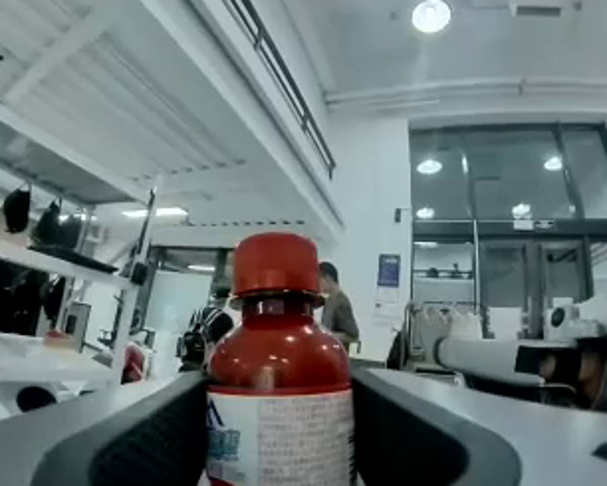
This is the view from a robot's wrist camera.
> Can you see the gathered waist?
no
> depth from camera for the point at (483,52)
Round it. Spell it out.
three hundred fifty-three centimetres
> Find the distance between the point at (367,129) and the camera. Round it. Spell it out.
four hundred sixty-eight centimetres
